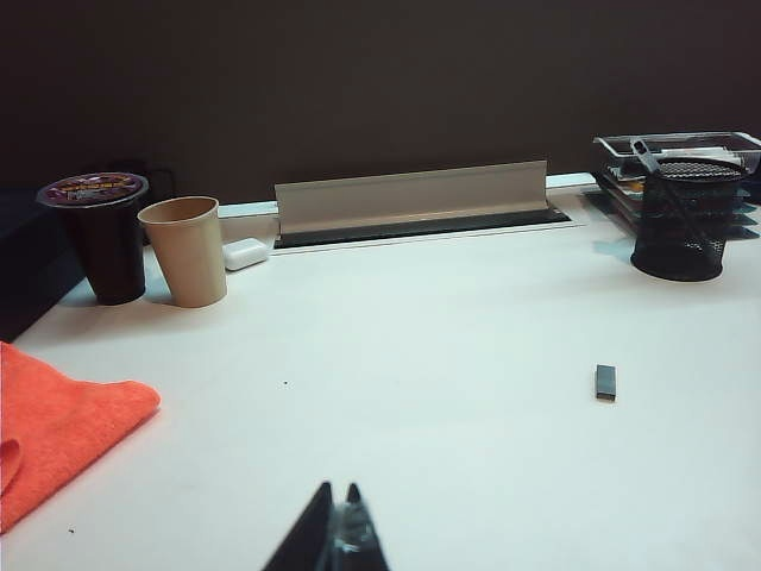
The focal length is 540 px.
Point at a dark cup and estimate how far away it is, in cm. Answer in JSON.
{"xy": [100, 236], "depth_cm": 50.5}
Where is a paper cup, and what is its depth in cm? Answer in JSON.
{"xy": [184, 250], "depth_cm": 50.3}
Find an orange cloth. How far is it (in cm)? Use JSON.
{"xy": [54, 421], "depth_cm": 37.8}
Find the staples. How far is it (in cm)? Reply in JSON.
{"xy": [607, 383], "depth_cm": 38.3}
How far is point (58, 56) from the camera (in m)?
0.646
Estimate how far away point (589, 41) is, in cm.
69.6
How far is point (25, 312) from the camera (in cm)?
52.1
